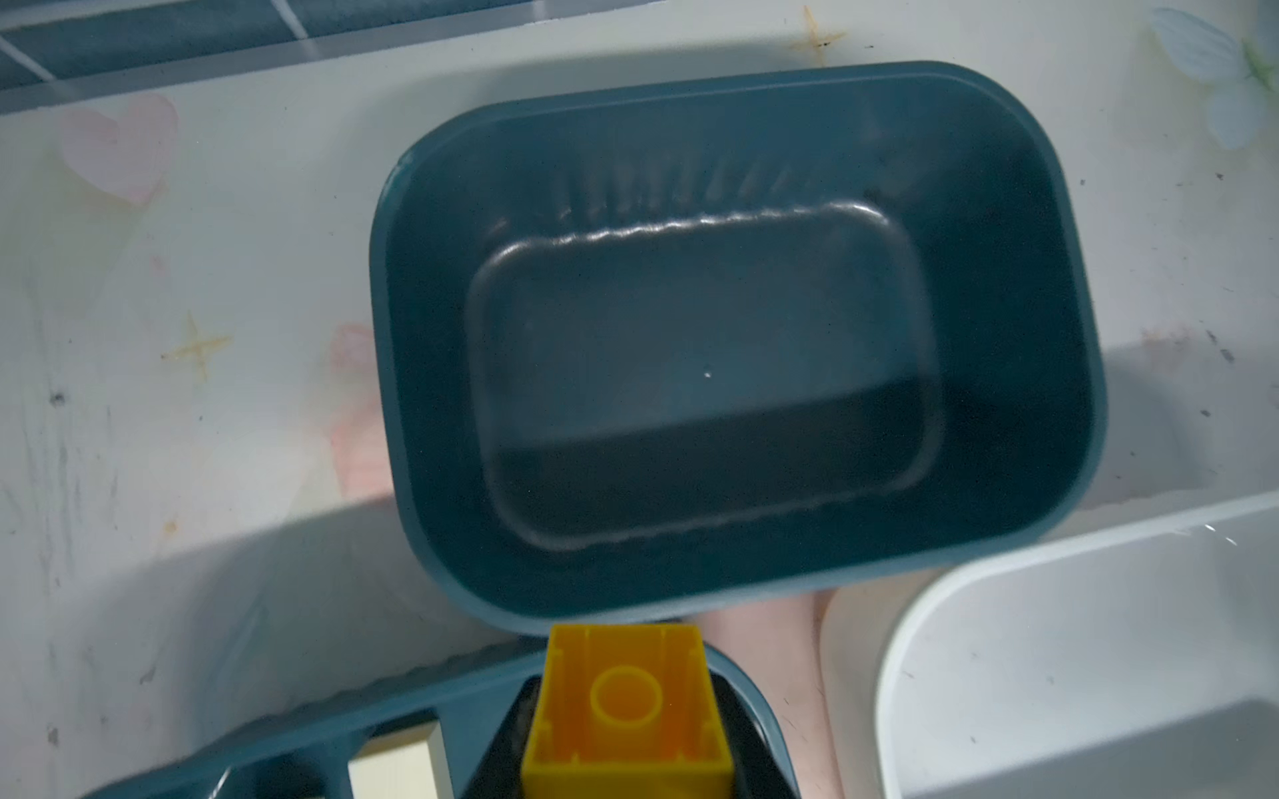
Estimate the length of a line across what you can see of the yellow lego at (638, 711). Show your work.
Real span ≈ 3.1 cm
Edge pixels: (535, 711), (718, 711)
Span in pixels = 718 - 535 = 183 px
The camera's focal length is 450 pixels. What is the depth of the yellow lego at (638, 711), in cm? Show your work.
Depth = focal length × real span / span in pixels = 450 × 3.1 / 183 = 7.6 cm
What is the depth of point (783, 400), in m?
0.217
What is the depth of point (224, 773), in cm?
13.7
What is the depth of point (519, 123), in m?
0.158
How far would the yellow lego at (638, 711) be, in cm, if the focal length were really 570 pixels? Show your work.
Depth = focal length × real span / span in pixels = 570 × 3.1 / 183 = 9.7 cm
